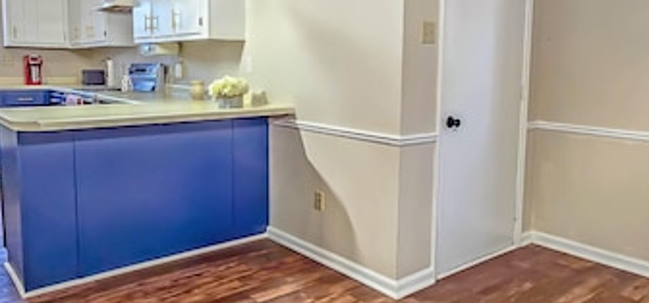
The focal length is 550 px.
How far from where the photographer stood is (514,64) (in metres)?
3.28

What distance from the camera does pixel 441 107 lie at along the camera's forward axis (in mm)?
2857

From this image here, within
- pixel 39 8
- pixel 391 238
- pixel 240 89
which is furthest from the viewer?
pixel 39 8

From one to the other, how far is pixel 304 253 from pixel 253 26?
153 cm

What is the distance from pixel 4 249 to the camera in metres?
3.26

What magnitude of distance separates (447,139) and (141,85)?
3.27 m

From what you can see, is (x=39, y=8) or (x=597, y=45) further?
(x=39, y=8)

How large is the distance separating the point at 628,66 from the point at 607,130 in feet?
1.26

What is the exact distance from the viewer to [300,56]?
3.25 m

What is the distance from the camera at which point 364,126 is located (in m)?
2.89

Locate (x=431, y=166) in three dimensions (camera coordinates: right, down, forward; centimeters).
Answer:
(56, 8, 288)

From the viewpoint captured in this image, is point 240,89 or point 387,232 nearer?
point 387,232

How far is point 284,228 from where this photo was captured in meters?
3.54

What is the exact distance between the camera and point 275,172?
3.57 metres

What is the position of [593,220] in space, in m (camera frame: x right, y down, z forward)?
(1.61, 0.41, 3.33)

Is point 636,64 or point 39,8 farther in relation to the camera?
point 39,8

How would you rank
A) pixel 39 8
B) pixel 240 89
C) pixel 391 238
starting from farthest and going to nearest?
pixel 39 8
pixel 240 89
pixel 391 238

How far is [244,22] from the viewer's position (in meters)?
3.67

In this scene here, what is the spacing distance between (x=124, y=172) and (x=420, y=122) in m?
1.59

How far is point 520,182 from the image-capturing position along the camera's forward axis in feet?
11.5

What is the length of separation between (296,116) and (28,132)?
58.1 inches

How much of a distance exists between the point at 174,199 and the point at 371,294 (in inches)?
48.7

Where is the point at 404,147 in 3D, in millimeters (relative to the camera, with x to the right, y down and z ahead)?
(397, -23, 2725)
